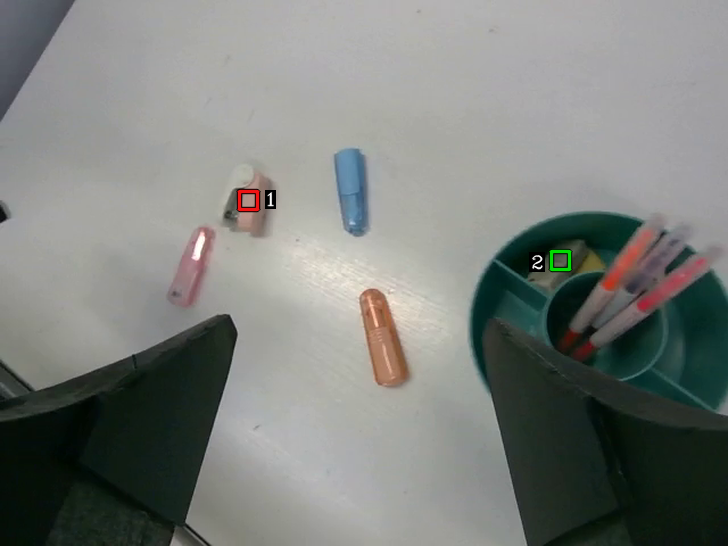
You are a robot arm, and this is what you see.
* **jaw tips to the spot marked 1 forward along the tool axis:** 250 millimeters.
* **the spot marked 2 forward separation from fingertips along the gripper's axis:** 124 millimeters.
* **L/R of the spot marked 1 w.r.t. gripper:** Left.
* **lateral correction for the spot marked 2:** Right.
